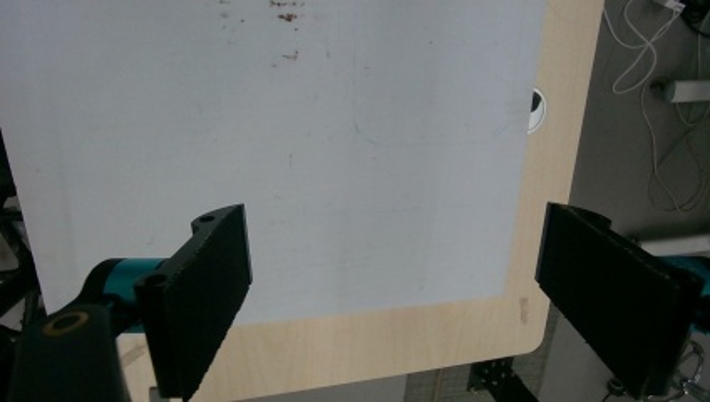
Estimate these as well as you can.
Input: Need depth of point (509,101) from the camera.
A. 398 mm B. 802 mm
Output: A
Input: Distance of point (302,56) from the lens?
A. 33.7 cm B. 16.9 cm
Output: A
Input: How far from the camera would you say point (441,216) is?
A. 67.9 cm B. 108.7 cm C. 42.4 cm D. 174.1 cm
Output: C
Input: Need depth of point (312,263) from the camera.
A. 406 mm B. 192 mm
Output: A
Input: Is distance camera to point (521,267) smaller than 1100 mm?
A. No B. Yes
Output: B
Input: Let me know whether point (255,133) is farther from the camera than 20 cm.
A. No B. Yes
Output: B
